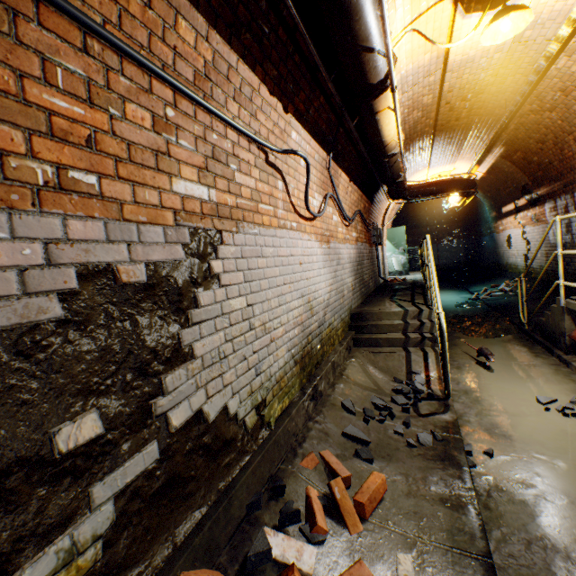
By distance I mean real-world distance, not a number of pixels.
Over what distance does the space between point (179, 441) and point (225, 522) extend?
0.57 metres

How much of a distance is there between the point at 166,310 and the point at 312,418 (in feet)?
6.57

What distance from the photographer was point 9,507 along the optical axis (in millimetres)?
879

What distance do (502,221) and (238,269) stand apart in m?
13.3

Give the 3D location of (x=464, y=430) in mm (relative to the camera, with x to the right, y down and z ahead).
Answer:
(1917, 1546, 3121)

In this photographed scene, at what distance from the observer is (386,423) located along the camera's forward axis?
3.09m

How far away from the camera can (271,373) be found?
8.07 ft

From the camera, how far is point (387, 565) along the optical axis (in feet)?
5.56

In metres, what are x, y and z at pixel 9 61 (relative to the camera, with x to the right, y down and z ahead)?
(-0.90, -0.73, 0.93)

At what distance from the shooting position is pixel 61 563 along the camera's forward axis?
966 millimetres

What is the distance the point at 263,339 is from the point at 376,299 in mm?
4917

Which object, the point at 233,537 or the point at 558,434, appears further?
the point at 558,434

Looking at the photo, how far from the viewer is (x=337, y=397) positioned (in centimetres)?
329

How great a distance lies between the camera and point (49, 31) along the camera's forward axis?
1030 millimetres

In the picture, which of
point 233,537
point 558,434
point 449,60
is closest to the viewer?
point 233,537

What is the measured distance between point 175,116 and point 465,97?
20.1ft

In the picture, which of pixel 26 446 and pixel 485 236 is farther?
pixel 485 236

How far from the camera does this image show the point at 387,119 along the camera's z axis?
3506mm

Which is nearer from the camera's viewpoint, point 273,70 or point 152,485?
point 152,485

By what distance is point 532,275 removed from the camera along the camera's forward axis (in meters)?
9.21

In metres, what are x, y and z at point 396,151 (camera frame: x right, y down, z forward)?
(1.72, -2.16, 4.57)

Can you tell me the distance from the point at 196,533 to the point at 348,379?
2636 millimetres

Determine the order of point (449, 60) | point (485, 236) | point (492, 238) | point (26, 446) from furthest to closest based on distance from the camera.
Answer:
point (485, 236) → point (492, 238) → point (449, 60) → point (26, 446)
